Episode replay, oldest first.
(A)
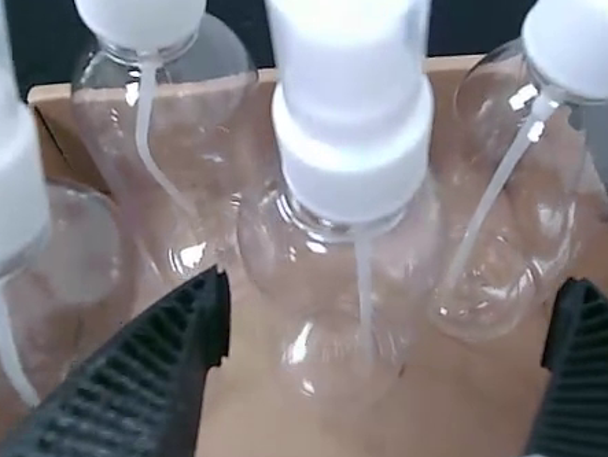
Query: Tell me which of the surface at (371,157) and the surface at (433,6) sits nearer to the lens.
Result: the surface at (371,157)
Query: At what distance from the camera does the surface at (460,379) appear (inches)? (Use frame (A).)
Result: 7.5 inches
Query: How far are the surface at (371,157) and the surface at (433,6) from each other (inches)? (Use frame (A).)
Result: 8.2 inches
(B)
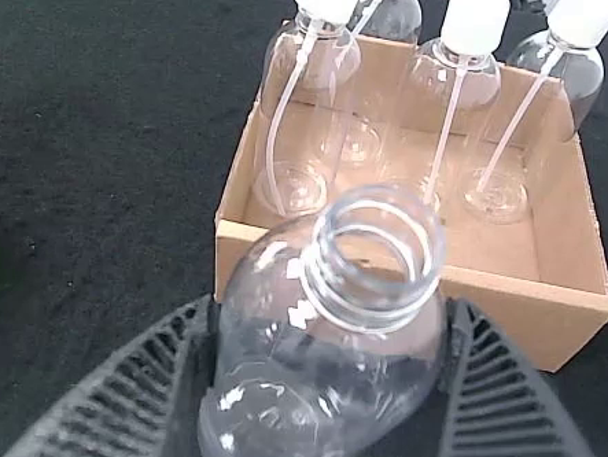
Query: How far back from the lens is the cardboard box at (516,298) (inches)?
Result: 9.5 inches
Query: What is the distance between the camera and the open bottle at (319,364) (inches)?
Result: 4.6 inches
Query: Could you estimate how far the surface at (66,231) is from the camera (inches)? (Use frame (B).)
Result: 11.2 inches
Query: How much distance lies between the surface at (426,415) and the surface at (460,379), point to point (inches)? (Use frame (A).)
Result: 0.6 inches
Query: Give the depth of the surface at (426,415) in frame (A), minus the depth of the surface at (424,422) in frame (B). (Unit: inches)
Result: -2.4 inches
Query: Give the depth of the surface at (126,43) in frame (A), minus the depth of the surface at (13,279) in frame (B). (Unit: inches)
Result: -6.2 inches
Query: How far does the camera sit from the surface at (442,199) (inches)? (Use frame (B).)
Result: 12.6 inches
